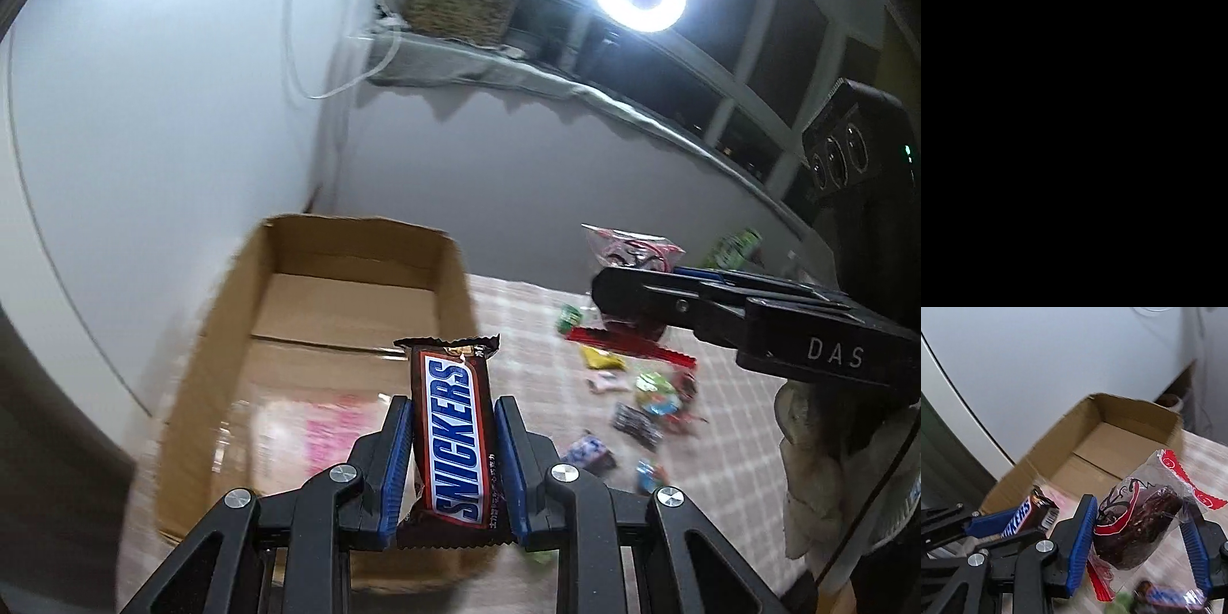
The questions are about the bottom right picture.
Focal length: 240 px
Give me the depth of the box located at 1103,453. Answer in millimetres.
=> 350 millimetres
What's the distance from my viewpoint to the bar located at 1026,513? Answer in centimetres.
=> 17.8 centimetres
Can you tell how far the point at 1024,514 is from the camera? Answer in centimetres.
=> 17.9 centimetres
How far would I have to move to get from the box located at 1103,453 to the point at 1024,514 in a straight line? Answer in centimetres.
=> 19.8 centimetres
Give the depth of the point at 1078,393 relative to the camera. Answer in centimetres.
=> 42.9 centimetres
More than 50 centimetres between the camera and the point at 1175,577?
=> no
